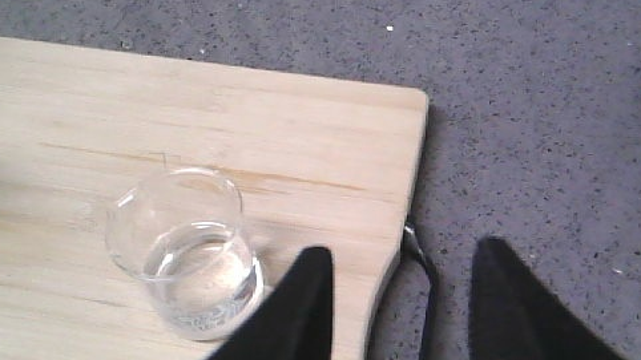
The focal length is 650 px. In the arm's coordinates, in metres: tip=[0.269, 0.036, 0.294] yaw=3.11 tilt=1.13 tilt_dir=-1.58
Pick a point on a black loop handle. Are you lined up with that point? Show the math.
Black loop handle: at (410, 339)
Going straight down, the gripper lands: below the image
Offset right in the image ≈ -0.008 m
Offset up in the image ≈ 0.070 m
Image right, in the arm's axes = (cos(yaw), sin(yaw)) = (cos(3.11), sin(3.11)) = (-1.000, 0.032)
Image up, in the arm's axes = (-sin(yaw), cos(yaw)) = (-0.032, -1.000)
Move = offset right · image right + offset up · image up = -0.008 · (-1.000, 0.032) + 0.070 · (-0.032, -1.000) = (0.006, -0.070) m
New position = tip + move = (0.269, 0.036) + (0.006, -0.070) = (0.275, -0.034) m
Length of the move = √(0.006² + (-0.070)²) = 0.070 m
Lined up (within 0.02 m)? 0.070 ≥ 0.02, so no
